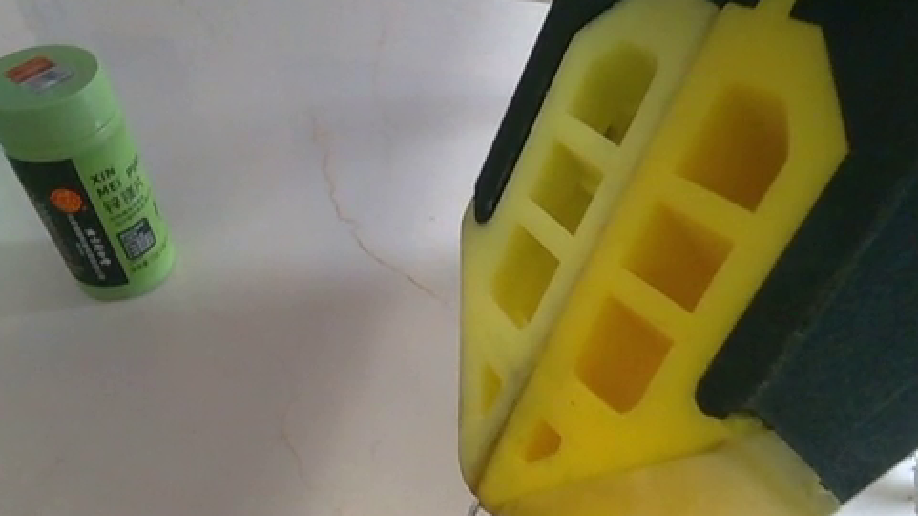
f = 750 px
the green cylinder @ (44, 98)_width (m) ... 0.05
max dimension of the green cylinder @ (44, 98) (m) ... 0.11
